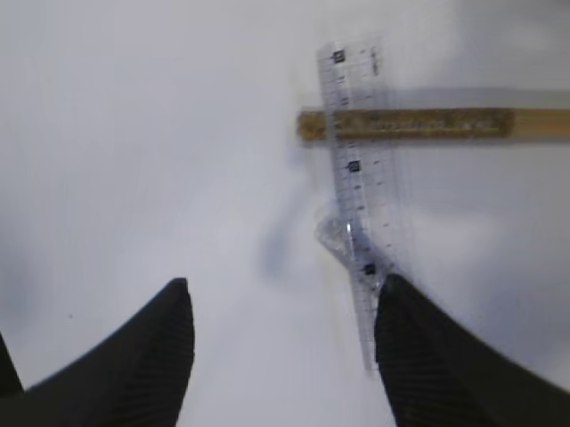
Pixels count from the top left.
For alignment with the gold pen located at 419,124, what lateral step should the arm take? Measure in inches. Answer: 2.6 inches to the right.
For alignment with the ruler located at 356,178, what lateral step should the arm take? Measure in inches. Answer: 1.5 inches to the right.
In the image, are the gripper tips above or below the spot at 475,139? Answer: Below.
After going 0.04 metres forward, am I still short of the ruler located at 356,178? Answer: Yes.
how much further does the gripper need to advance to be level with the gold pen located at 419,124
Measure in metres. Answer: Approx. 0.097 metres.
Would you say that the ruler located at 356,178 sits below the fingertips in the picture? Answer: No.
